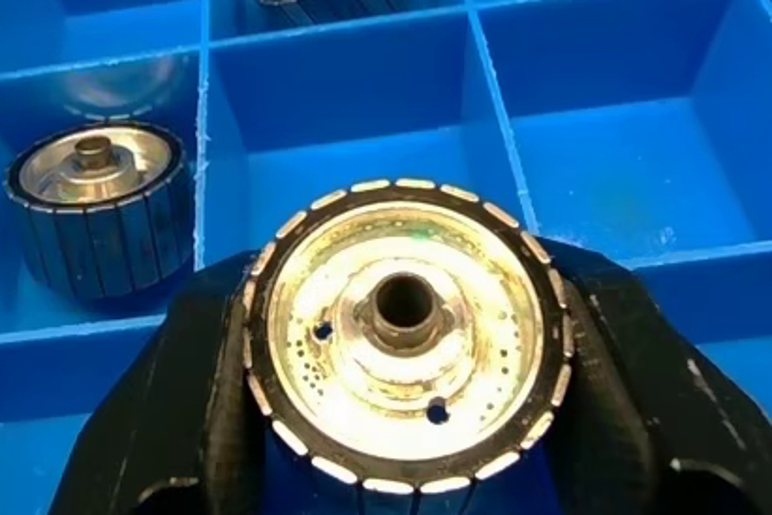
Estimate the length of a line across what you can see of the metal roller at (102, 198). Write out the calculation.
Actual size ≈ 3.1 cm
Endpoints: (83, 129), (129, 292)
Apparent size = √((129 - 83)² + (292 - 129)²) = 169 px
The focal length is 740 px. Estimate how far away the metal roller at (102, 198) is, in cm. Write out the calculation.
Depth = focal length × actual size / apparent size = 740 × 3.1 / 169 = 13.6 cm
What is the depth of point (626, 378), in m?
0.070
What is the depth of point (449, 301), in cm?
8.9
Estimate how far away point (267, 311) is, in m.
0.089
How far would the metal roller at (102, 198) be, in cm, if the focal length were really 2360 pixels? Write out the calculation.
Depth = focal length × actual size / apparent size = 2360 × 3.1 / 169 = 43.3 cm
